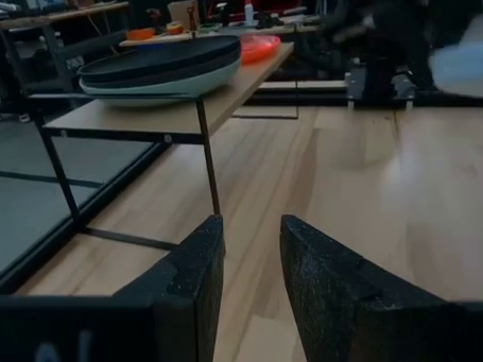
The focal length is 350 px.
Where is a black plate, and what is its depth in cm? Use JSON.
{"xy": [122, 71], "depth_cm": 33.2}
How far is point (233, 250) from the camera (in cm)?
38.5
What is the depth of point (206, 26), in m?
3.536
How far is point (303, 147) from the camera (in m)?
0.583
